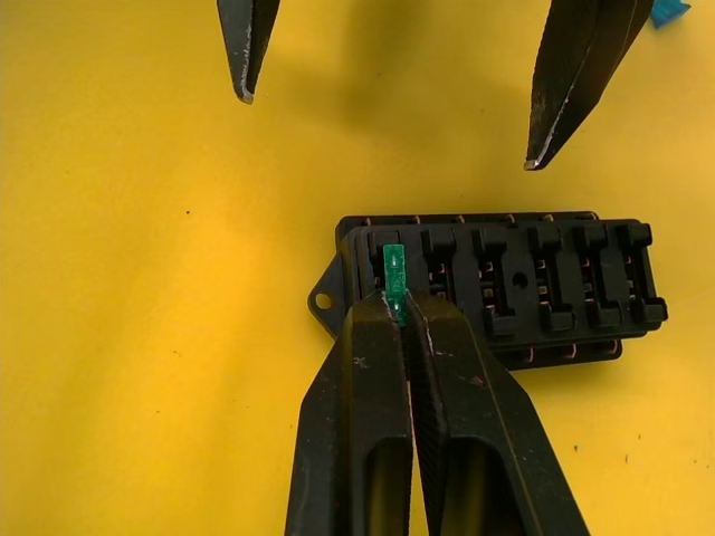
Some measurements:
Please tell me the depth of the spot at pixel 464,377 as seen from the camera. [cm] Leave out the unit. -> 6.6
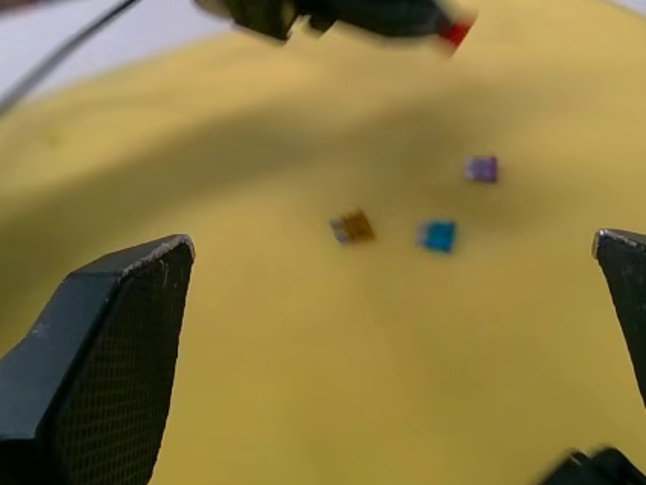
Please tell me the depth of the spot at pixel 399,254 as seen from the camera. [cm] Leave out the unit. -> 28.5
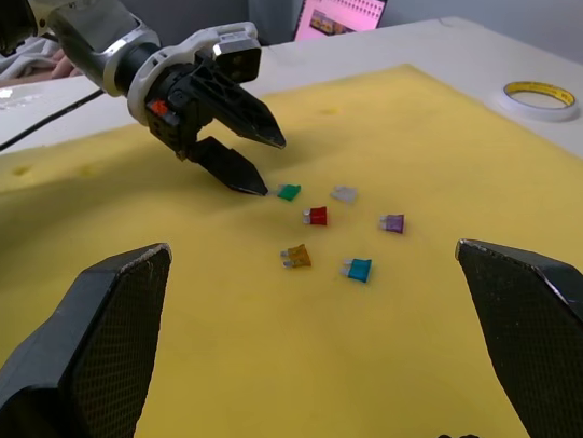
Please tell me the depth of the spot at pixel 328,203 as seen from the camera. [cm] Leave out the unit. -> 33.9
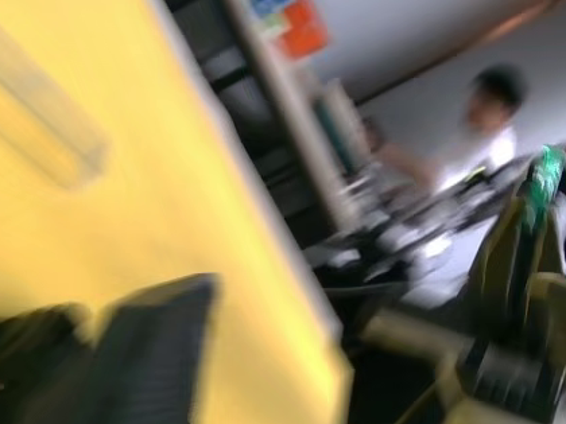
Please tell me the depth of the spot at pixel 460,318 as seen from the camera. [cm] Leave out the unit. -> 19.7
